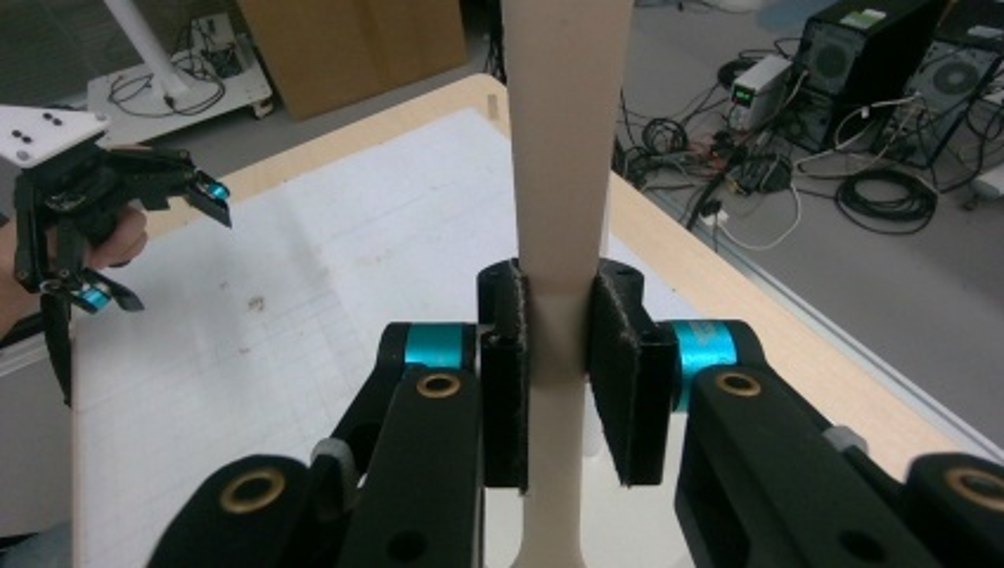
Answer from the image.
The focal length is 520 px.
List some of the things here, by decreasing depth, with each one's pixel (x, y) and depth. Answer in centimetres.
1. white stand: [150, 100], 204.4 cm
2. cardboard box: [320, 55], 187.2 cm
3. coiled black cable: [661, 136], 170.1 cm
4. white power supply box: [758, 95], 152.5 cm
5. coiled black cable: [917, 202], 135.4 cm
6. black speaker: [853, 55], 128.9 cm
7. white power supply box: [990, 185], 125.6 cm
8. black speaker: [964, 53], 120.2 cm

